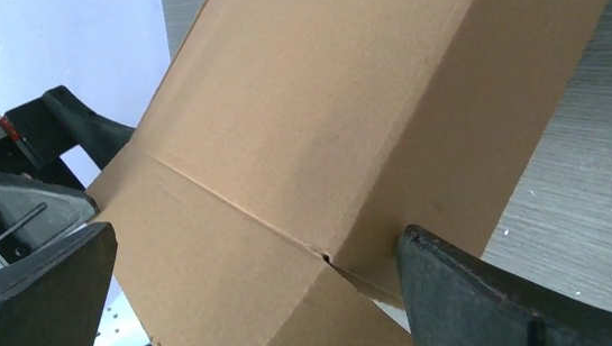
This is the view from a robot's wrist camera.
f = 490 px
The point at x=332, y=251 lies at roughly 0.142 metres from the camera.
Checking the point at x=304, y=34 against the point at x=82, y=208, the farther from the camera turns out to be the point at x=82, y=208.
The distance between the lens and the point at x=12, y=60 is 0.695 metres.
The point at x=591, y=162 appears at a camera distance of 0.257 metres.
